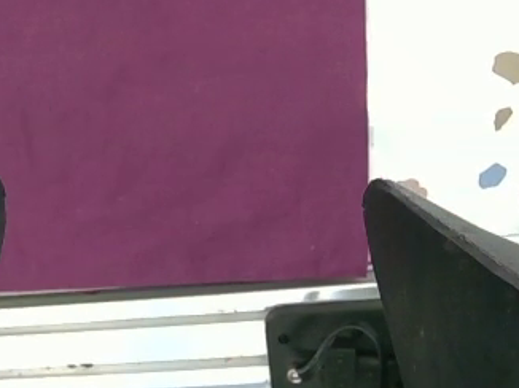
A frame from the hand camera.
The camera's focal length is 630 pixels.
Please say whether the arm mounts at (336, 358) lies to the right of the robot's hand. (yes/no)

Yes

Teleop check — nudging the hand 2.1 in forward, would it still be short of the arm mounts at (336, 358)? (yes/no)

No

